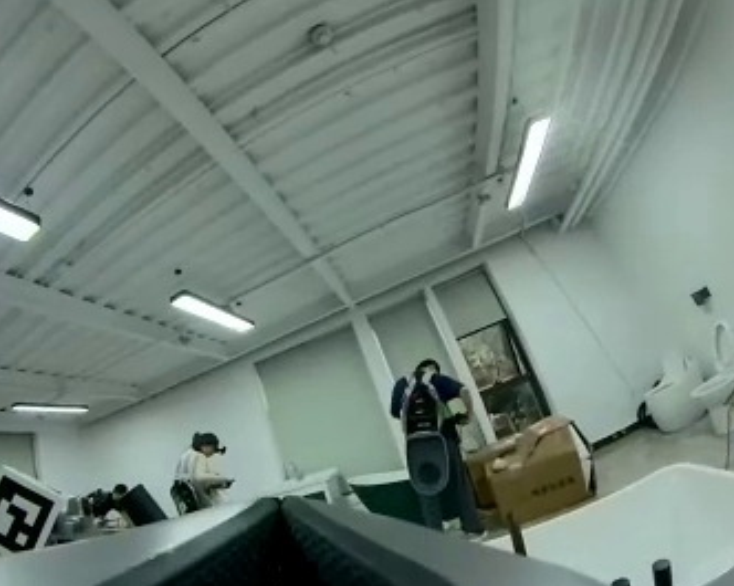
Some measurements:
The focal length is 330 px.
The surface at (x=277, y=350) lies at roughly 4.38 m from the camera.
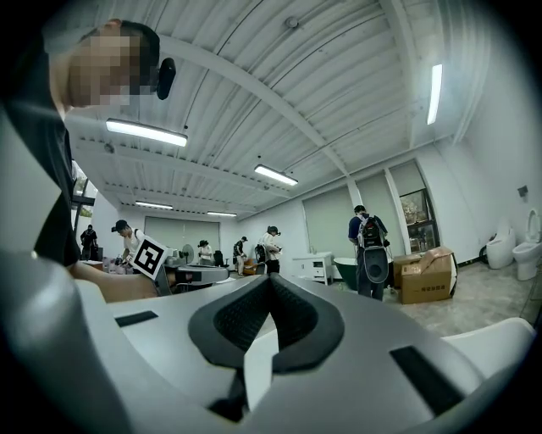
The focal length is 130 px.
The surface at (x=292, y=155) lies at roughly 2.46 m from the camera.
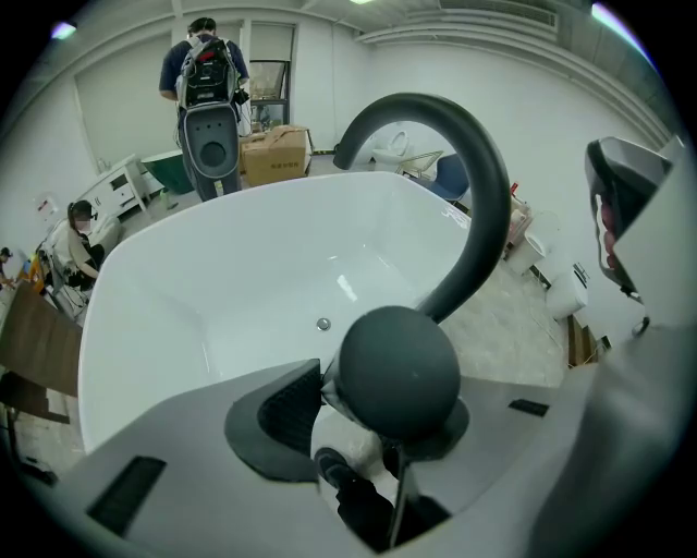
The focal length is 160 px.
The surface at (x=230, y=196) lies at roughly 0.51 m from the camera.
